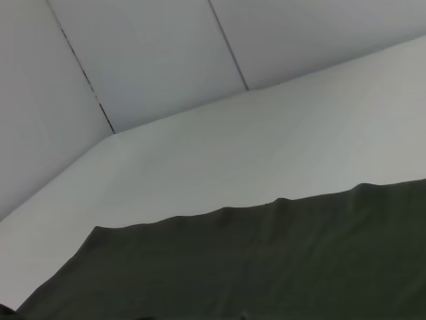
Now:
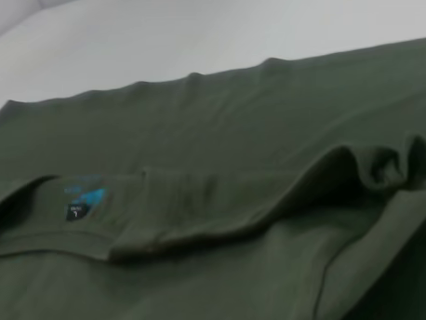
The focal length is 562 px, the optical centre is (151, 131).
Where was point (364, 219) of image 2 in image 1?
out of view
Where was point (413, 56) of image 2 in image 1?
out of view
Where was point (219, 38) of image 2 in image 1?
[300, 160]
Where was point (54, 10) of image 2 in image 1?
[125, 133]
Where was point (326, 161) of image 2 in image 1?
out of view
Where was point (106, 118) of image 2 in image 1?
[193, 250]
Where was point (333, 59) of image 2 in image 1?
out of view
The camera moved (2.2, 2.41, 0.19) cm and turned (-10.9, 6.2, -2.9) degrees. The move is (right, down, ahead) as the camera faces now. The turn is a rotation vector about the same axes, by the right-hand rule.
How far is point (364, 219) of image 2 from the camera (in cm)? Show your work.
Same point in image 1: out of view, so can't triangulate
Depth: about 31.2 cm
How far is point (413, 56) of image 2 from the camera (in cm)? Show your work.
Same point in image 1: out of view, so can't triangulate
Depth: about 44.4 cm
